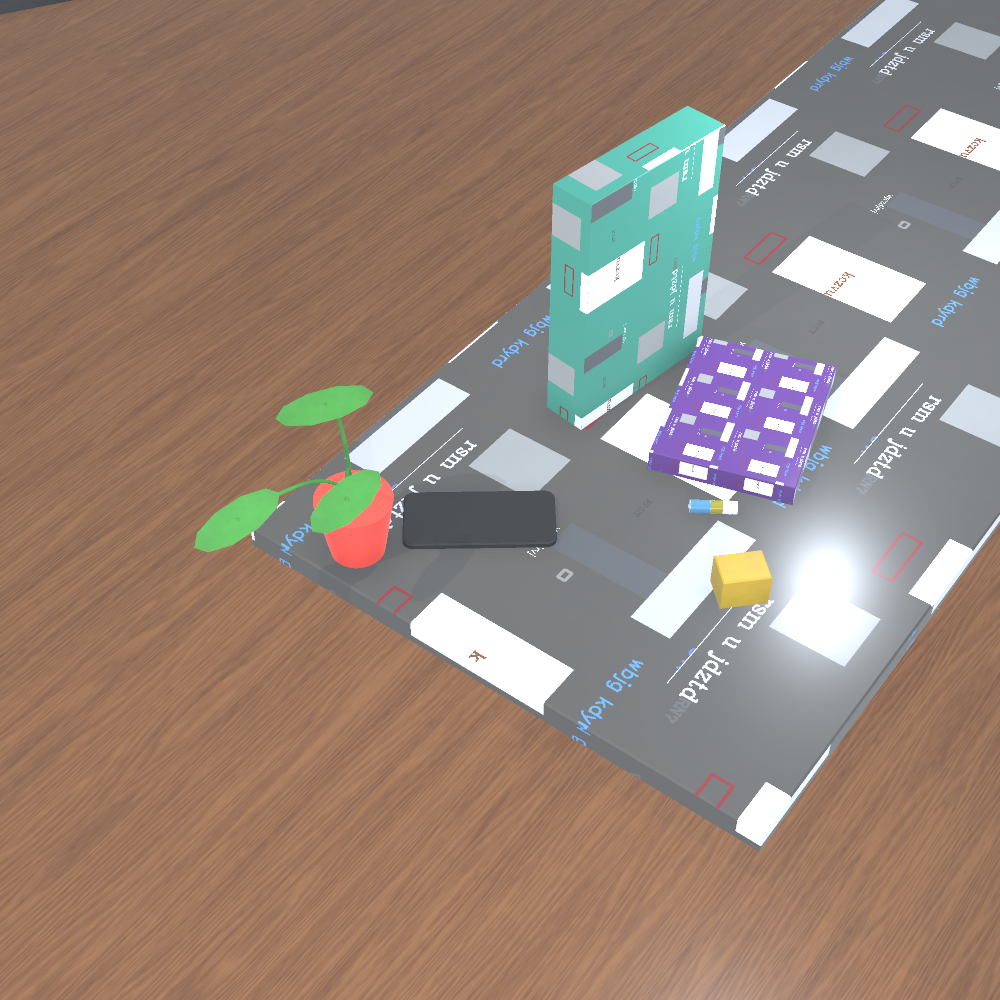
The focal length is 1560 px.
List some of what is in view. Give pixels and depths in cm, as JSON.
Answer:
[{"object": "block", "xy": [741, 579], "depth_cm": 152.4}, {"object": "box", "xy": [743, 419], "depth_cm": 170.4}]

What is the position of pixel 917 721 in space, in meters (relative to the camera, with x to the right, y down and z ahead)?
(0.634, 0.336, 2.373)

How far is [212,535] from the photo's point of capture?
4.692ft

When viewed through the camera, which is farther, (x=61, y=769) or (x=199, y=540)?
(x=61, y=769)

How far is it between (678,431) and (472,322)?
1.398 m

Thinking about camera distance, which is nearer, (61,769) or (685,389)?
(685,389)

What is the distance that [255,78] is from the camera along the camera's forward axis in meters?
3.668

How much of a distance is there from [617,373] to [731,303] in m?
0.242

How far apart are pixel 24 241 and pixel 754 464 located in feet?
6.782

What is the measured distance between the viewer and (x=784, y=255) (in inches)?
76.87

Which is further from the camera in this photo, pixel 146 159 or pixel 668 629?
pixel 146 159

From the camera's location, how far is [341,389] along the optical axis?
1.444 meters

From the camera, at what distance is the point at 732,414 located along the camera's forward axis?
170.9 centimetres

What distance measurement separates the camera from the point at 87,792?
7.504 ft

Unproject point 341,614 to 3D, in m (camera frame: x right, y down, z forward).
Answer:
(-0.256, 0.185, 2.523)

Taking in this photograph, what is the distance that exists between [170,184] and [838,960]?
2.155 m

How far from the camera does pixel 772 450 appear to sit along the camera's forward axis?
5.478 feet

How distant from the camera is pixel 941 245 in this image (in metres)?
1.966
